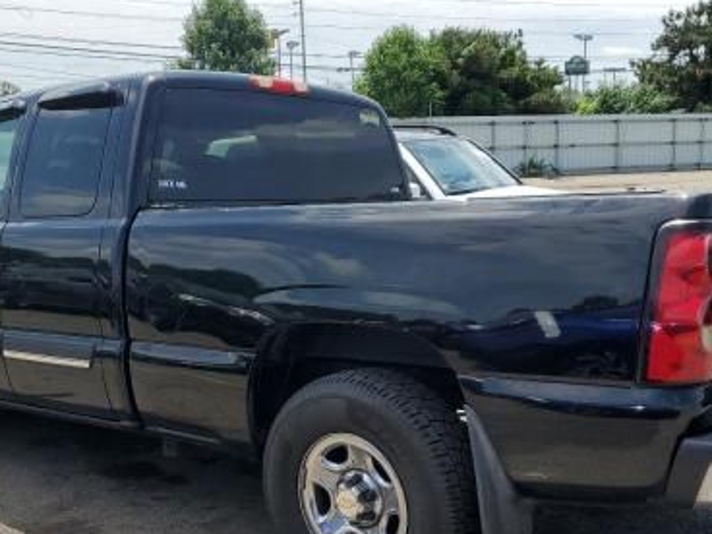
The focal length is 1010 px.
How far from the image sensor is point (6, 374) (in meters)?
4.51

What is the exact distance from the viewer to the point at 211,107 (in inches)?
167

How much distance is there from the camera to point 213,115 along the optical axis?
4251 mm

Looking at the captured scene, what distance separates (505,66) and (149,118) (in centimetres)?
4969

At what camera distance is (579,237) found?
2771 mm

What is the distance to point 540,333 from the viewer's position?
2.84 meters

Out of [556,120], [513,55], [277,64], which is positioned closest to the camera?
[556,120]

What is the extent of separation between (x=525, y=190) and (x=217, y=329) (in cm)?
550

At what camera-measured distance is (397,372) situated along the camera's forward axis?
3.32 meters

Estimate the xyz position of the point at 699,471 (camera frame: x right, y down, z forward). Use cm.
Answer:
(91, 54, 268)

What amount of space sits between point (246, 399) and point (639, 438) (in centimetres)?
147

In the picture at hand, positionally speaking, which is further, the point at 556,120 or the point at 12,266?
the point at 556,120

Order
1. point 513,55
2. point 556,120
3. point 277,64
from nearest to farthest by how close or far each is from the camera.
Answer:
1. point 556,120
2. point 513,55
3. point 277,64

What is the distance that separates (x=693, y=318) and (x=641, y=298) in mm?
144

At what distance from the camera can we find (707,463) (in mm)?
2670

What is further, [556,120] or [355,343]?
[556,120]

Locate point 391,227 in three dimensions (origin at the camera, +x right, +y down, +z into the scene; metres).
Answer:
(0.11, -0.12, 3.14)

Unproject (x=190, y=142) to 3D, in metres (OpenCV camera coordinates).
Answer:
(-0.68, -0.51, 4.15)

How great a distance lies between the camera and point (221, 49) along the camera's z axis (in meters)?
60.3

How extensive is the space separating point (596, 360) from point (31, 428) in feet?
13.3

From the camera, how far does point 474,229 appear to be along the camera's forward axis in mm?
2952

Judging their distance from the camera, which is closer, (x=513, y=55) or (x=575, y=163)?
(x=575, y=163)

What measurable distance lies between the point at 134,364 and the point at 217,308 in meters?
0.52
